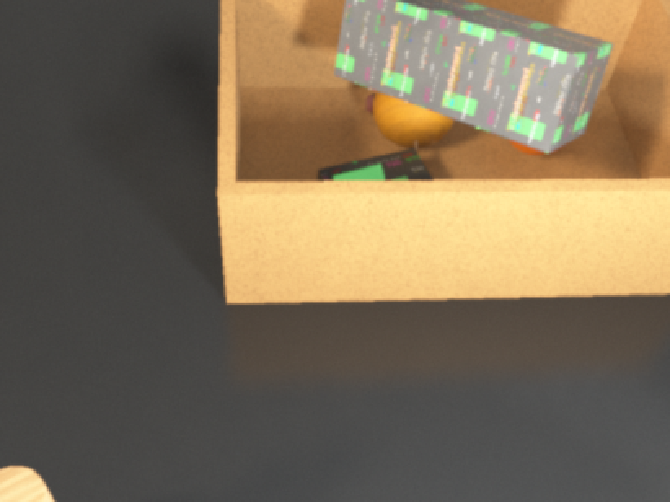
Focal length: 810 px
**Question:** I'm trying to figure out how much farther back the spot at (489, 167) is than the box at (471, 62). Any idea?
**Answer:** around 149 millimetres

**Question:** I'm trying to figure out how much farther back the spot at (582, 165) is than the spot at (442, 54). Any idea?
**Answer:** around 146 millimetres

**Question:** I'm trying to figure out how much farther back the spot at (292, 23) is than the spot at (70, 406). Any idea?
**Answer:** around 171 millimetres

